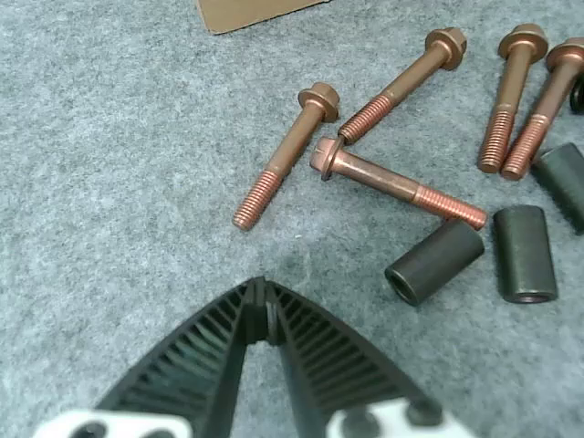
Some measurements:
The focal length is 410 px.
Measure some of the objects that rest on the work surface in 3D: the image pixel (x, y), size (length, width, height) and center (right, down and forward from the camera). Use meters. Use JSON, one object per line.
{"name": "black metal sleeve", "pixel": [525, 260], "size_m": [0.035, 0.017, 0.016], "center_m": [0.086, 0.015, 0.157]}
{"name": "black metal sleeve", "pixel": [432, 263], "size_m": [0.035, 0.017, 0.016], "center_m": [0.053, 0.017, 0.158]}

